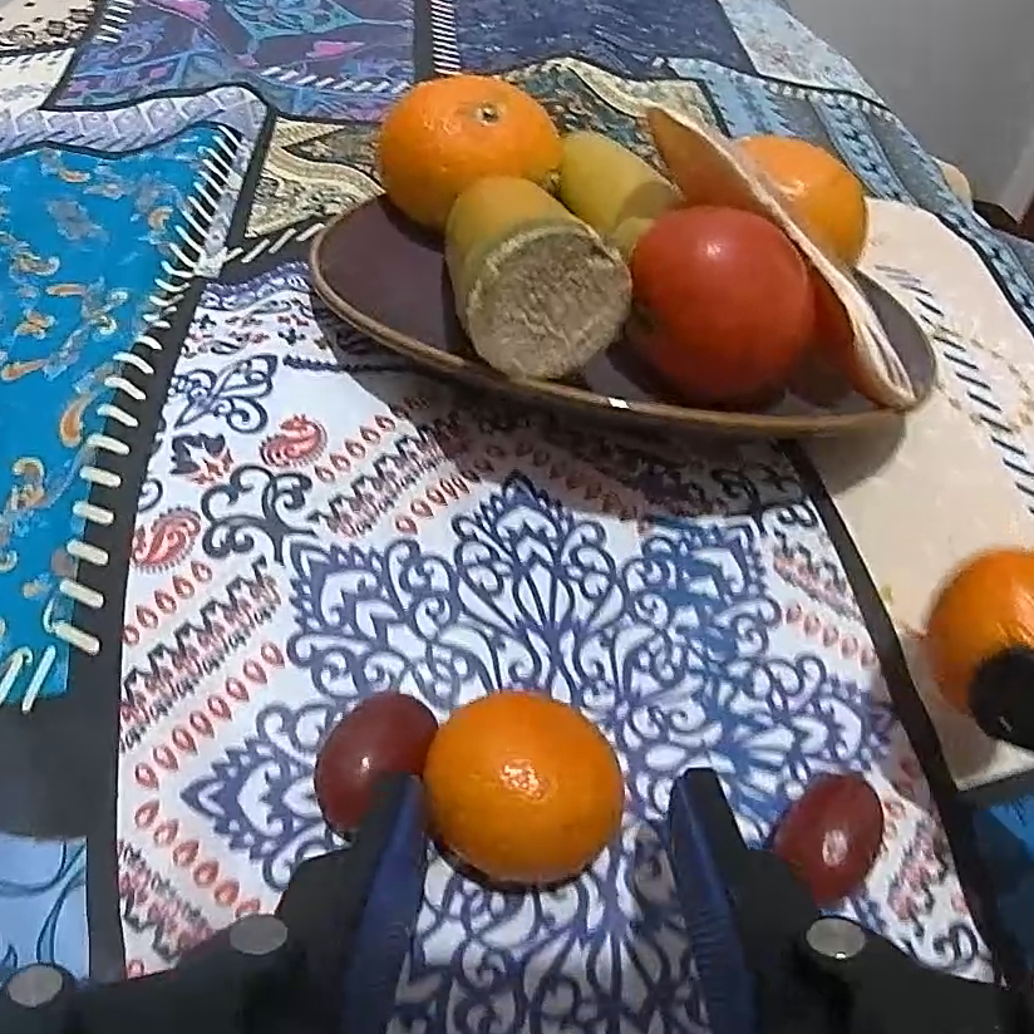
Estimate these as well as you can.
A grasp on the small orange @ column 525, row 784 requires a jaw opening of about 3.3 centimetres.
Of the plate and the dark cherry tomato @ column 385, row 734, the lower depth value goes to the dark cherry tomato.
